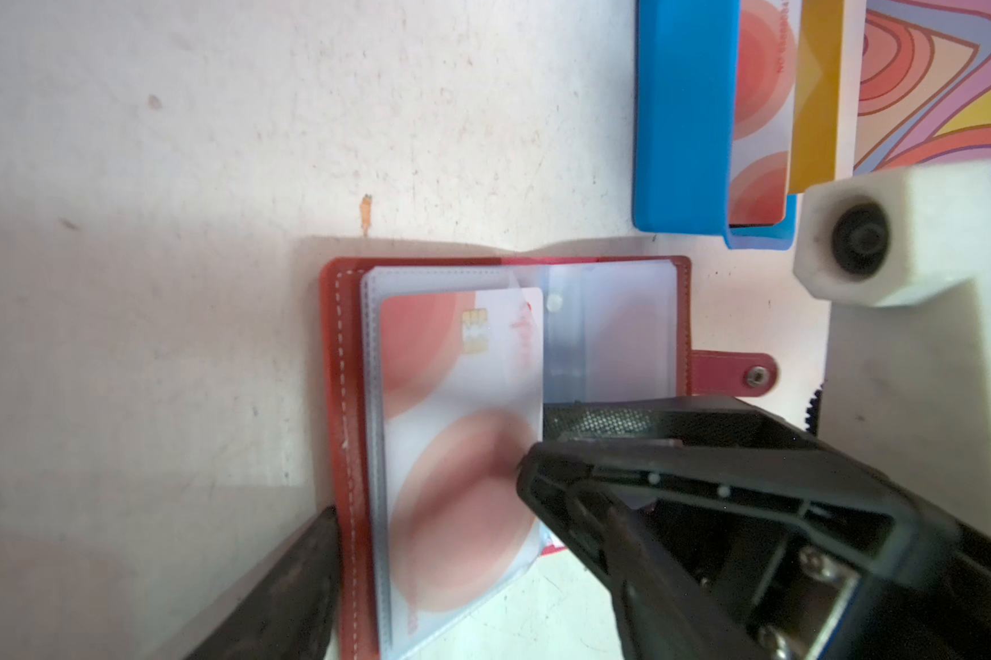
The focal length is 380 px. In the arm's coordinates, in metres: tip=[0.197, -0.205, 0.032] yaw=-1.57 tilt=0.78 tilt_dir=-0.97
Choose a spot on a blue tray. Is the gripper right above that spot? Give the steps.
Blue tray: at (683, 95)
Spot straight below the gripper: (446, 513)
Gap right in the picture ≈ 0.100 m
Gap up in the picture ≈ 0.125 m
Picture right, in the arm's axes = (cos(yaw), sin(yaw)) = (cos(-1.57), sin(-1.57)) = (0.001, -1.000)
Picture up, in the arm's axes = (-sin(yaw), cos(yaw)) = (1.000, 0.001)
Move = gap right · picture right + gap up · picture up = 0.100 · (0.001, -1.000) + 0.125 · (1.000, 0.001) = (0.125, -0.100) m
New position = tip + move = (0.197, -0.205) + (0.125, -0.100) = (0.322, -0.305) m
Distance to move = √(0.125² + (-0.100)²) = 0.160 m
Lined up (within 0.02 m)? 0.160 ≥ 0.02, so no
